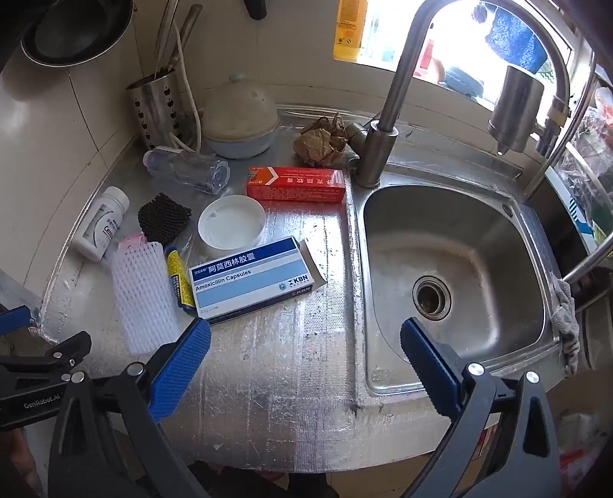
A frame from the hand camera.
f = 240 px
What is the depth value of the lidded pot? Reply in plain English.

The lidded pot sits about 32.1 centimeters away.

Estimate the distance from the camera to the tall faucet. Reply in plain English.

Roughly 29.3 centimeters.

how far away is the steel sink from the camera in this shot
Reply in plain English.

Roughly 48.4 centimeters.

I'd like the real length of the blue-white capsule box at x=252, y=279, please. Reply in plain English.

It's 13.7 centimeters long.

Please report the distance between the lens and the cutlery holder. Reply in plain English.

The camera is 29.3 centimeters from the cutlery holder.

What would the red box at x=296, y=184 measure tip to tip? Reply in plain English.

It comes to about 13.5 centimeters.

